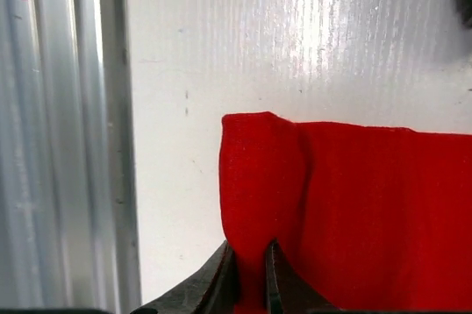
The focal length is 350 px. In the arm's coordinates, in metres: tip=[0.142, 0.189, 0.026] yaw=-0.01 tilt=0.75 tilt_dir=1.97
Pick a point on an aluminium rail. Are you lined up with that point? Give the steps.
Aluminium rail: pixel (72, 147)
Where the gripper would land if lowered vertically: (266, 238)
Offset right in the picture: about -0.118 m
Offset up in the picture: about 0.042 m
Picture right, in the arm's axes = (cos(yaw), sin(yaw)) = (cos(-0.01), sin(-0.01)) = (1.000, -0.010)
Picture up, in the arm's axes = (-sin(yaw), cos(yaw)) = (0.010, 1.000)
Move = offset right * picture right + offset up * picture up = -0.118 * (1.000, -0.010) + 0.042 * (0.010, 1.000) = (-0.118, 0.043) m
Goal = tip + move = (0.142, 0.189) + (-0.118, 0.043) = (0.024, 0.232) m
Length of the move = sqrt((-0.118)^2 + 0.043^2) = 0.126 m
Lined up (within 0.02 m)? 0.126 >= 0.02, so no
